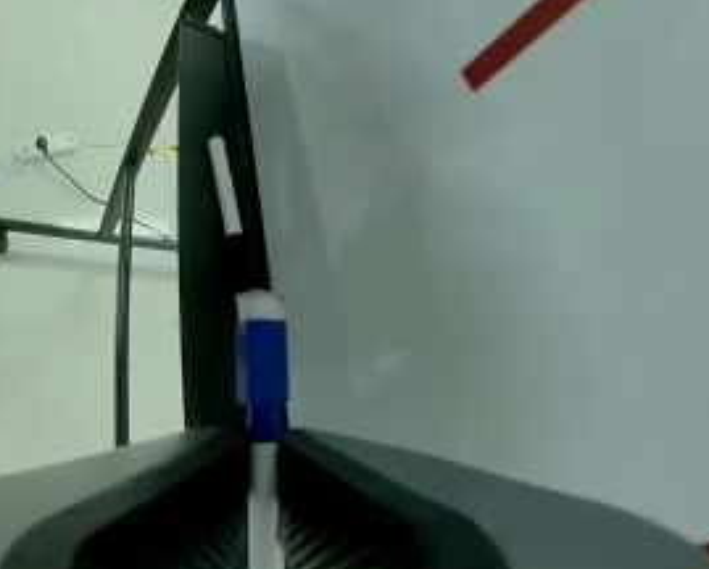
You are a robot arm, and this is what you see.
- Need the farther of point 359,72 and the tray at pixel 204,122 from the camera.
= tray at pixel 204,122
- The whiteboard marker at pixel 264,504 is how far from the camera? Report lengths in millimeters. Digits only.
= 113
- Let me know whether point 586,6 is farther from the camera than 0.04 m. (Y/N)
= Y.
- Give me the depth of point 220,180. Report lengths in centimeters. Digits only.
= 21.3
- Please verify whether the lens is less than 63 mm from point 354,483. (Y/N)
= N.
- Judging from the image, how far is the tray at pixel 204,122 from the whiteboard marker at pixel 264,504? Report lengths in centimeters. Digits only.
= 21.7
